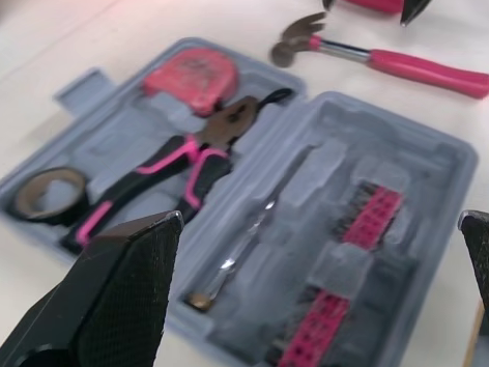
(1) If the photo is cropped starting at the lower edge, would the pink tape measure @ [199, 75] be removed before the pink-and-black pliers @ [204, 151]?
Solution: no
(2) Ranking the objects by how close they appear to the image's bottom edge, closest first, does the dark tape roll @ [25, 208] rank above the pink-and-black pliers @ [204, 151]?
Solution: yes
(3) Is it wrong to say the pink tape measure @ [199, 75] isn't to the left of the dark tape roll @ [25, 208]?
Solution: no
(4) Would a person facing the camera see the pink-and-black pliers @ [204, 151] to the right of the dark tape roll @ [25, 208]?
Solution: no
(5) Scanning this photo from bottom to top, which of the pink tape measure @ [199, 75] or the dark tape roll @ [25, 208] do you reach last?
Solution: the pink tape measure
